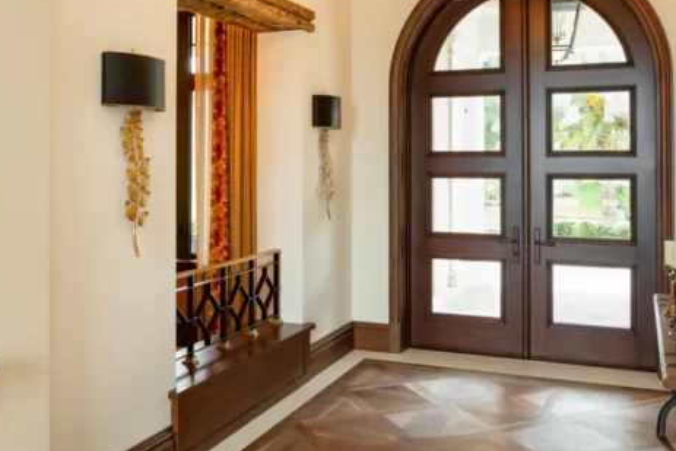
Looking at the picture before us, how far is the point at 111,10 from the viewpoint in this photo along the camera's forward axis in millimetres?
3114

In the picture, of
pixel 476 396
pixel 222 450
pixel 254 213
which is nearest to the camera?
pixel 222 450

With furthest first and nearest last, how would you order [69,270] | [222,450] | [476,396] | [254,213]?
[254,213]
[476,396]
[222,450]
[69,270]

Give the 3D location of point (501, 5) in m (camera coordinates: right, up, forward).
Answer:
(1.28, 1.74, 5.65)

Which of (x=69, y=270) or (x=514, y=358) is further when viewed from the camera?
(x=514, y=358)

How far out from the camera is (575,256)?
18.6 ft

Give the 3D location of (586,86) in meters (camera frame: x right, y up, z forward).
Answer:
(1.87, 1.05, 5.50)

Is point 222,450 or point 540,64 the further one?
point 540,64

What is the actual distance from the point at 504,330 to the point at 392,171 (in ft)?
5.06

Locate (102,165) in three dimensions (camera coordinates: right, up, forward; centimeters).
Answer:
(-102, 26, 312)

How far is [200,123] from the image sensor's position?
233 inches

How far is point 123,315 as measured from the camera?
3.30 meters

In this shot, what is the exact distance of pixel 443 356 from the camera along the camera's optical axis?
5951mm

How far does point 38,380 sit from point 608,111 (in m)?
4.44

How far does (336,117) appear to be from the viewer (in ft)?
17.5

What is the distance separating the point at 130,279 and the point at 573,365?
12.2 ft

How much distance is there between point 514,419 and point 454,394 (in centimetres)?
55

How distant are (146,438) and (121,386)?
336 mm

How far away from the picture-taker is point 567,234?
5673mm

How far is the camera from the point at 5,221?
8.15ft

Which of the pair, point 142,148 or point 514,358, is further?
point 514,358

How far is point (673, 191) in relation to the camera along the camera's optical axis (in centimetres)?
524

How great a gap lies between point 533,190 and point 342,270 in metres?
1.62
